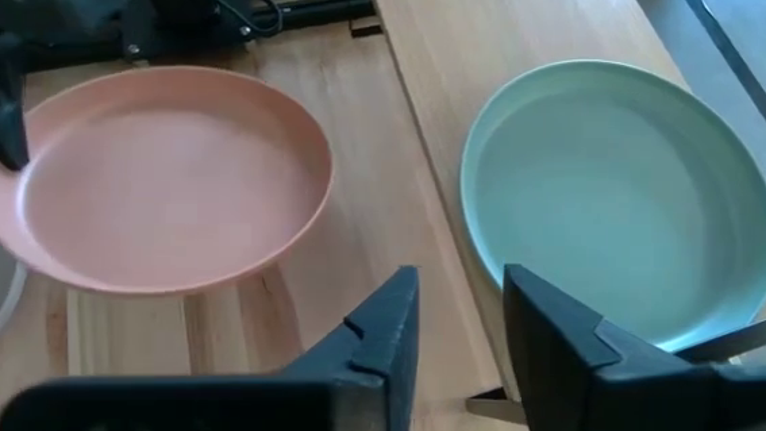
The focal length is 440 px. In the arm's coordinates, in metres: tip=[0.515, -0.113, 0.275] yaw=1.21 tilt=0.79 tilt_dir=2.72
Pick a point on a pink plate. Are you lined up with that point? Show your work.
Pink plate: at (168, 192)
Spot straight below the gripper: (426, 349)
Gap right in the image ~ -0.160 m
Gap up in the image ~ 0.092 m
Image right, in the arm's axes = (cos(yaw), sin(yaw)) = (cos(1.21), sin(1.21)) = (0.353, 0.936)
Image up, in the arm's axes = (-sin(yaw), cos(yaw)) = (-0.936, 0.353)
Move = gap right * image right + gap up * image up = -0.160 * (0.353, 0.936) + 0.092 * (-0.936, 0.353) = (-0.143, -0.117) m
Goal = tip + move = (0.515, -0.113) + (-0.143, -0.117) = (0.372, -0.230) m
Distance to move = sqrt((-0.143)**2 + (-0.117)**2) = 0.185 m
Lined up (within 0.02 m)? 0.185 >= 0.02, so no
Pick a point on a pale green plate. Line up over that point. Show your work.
Pale green plate: at (616, 199)
Spot straight below the gripper: (426, 349)
Gap right in the image ~ 0.117 m
Gap up in the image ~ 0.089 m
Image right, in the arm's axes = (cos(yaw), sin(yaw)) = (cos(1.21), sin(1.21)) = (0.353, 0.936)
Image up, in the arm's axes = (-sin(yaw), cos(yaw)) = (-0.936, 0.353)
Move = gap right * image right + gap up * image up = 0.117 * (0.353, 0.936) + 0.089 * (-0.936, 0.353) = (-0.042, 0.141) m
Goal = tip + move = (0.515, -0.113) + (-0.042, 0.141) = (0.473, 0.028) m
Distance to move = sqrt((-0.042)**2 + 0.141**2) = 0.147 m
Already lined up (within 0.02 m)? 0.147 >= 0.02, so no
